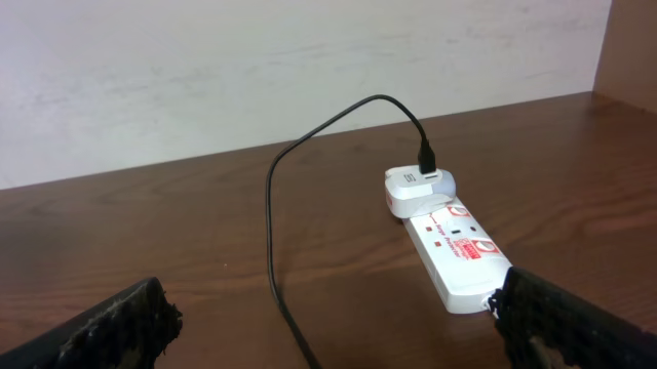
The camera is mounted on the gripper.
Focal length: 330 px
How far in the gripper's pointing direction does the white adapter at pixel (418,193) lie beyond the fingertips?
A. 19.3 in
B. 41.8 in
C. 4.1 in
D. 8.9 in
D
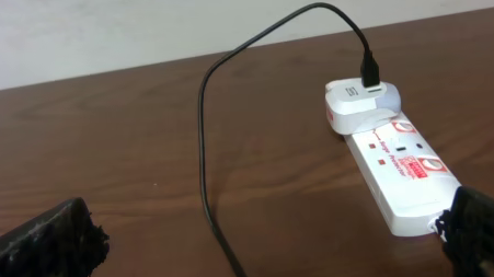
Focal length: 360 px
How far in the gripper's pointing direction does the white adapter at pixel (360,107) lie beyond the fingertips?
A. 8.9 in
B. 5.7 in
A
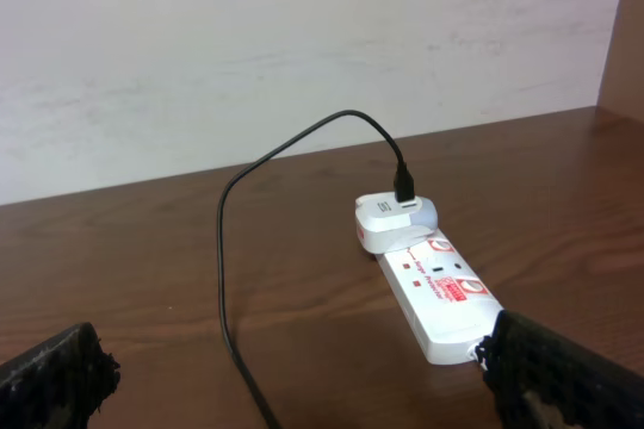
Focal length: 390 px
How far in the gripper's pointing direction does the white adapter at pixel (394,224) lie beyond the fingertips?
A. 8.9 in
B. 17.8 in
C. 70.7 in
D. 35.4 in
A
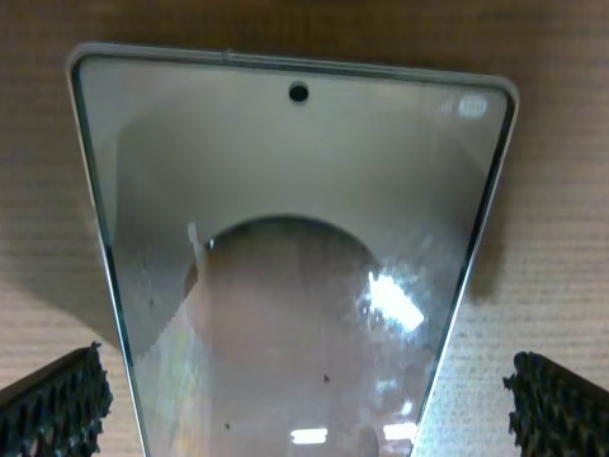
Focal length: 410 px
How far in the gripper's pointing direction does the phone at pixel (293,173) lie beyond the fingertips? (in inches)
0.3 in.
